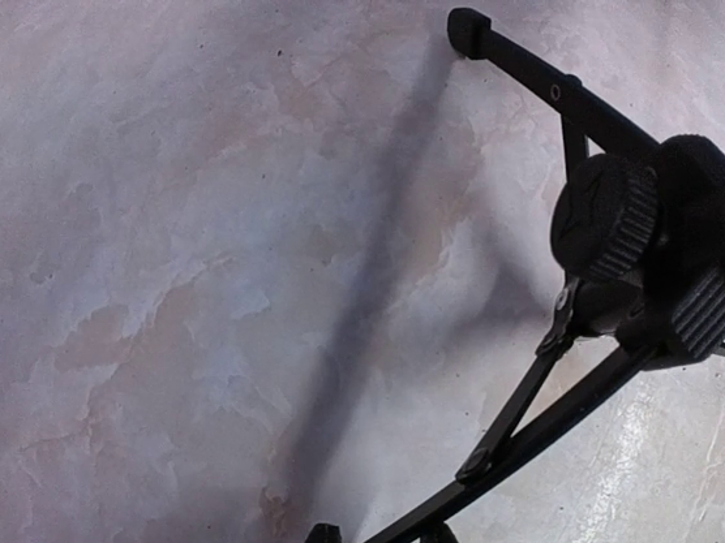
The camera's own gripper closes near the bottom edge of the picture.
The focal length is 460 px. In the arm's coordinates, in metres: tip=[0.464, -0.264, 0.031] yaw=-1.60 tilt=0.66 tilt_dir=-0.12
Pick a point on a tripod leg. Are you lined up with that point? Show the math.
Tripod leg: pixel (472, 38)
Going straight down, the gripper lands at: (380, 541)
Error right in the picture ≈ 0.035 m
Error up in the picture ≈ 0.144 m
Picture right, in the arm's axes = (cos(yaw), sin(yaw)) = (cos(-1.60), sin(-1.60)) = (-0.029, -1.000)
Picture up, in the arm's axes = (-sin(yaw), cos(yaw)) = (1.000, -0.029)
Move = error right × picture right + error up × picture up = 0.035 × (-0.029, -1.000) + 0.144 × (1.000, -0.029) = (0.143, -0.039) m
Goal = tip + move = (0.464, -0.264) + (0.143, -0.039) = (0.607, -0.303) m
Distance to move = √(0.143² + (-0.039)²) = 0.148 m
Lined up (within 0.02 m)? 0.148 ≥ 0.02, so no
